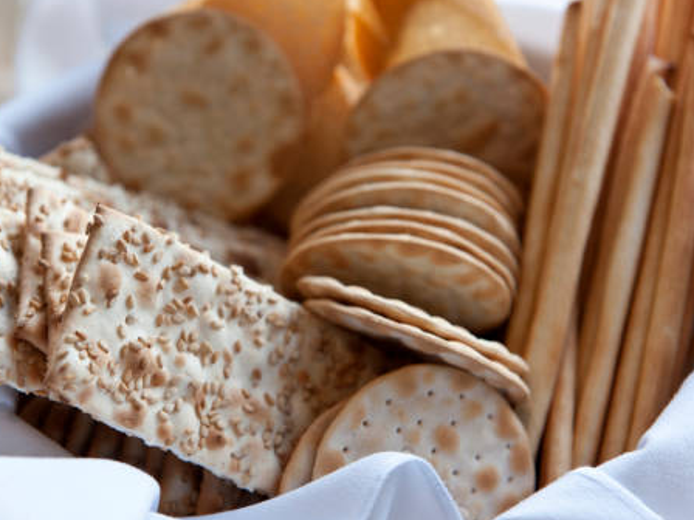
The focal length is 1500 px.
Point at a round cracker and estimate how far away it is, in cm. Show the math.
Position in the image: (408, 274)
Endpoints: (295, 248), (511, 299)
Span in the image = √((511 - 295)² + (299 - 248)²) = 222 px
True span ≈ 6.5 cm
Depth = focal length × true span / span in the image = 1500 × 6.5 / 222 = 43.9 cm
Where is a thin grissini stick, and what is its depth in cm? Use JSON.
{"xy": [677, 232], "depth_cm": 44.1}
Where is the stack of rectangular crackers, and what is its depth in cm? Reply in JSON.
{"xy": [112, 305], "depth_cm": 39.6}
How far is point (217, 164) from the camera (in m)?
0.52
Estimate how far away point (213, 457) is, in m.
0.40
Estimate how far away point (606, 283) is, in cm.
45.2
